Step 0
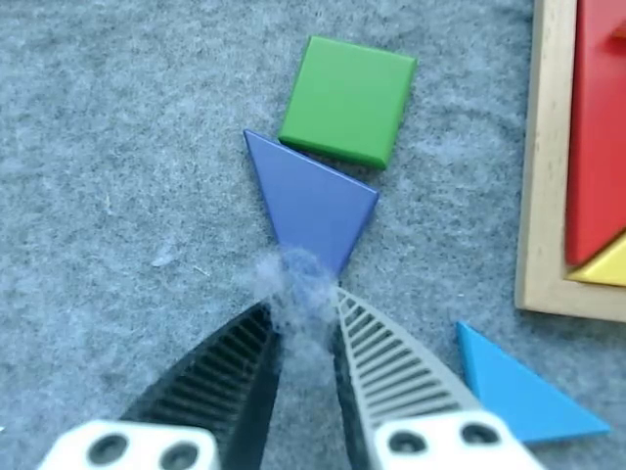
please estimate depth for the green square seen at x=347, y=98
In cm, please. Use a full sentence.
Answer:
From the viewpoint of this photo, the green square seen at x=347, y=98 is 13.3 cm away.
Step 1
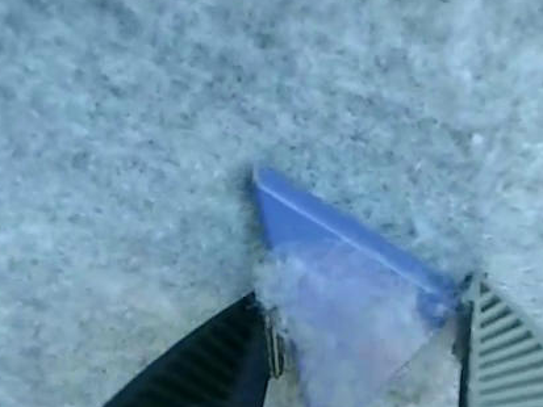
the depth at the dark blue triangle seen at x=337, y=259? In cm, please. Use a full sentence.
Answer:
Measured from the camera, the dark blue triangle seen at x=337, y=259 is 10.5 cm away.
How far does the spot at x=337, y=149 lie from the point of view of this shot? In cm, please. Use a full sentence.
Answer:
Measured from the camera, the spot at x=337, y=149 is 10.3 cm away.
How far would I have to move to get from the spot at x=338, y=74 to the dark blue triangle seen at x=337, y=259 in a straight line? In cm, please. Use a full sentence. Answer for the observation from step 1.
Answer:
The spot at x=338, y=74 and the dark blue triangle seen at x=337, y=259 sit about 3.2 cm from each other.
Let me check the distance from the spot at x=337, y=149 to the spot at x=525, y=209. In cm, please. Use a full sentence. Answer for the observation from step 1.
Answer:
The vector from the spot at x=337, y=149 to the spot at x=525, y=209 has a length of 3.6 cm.
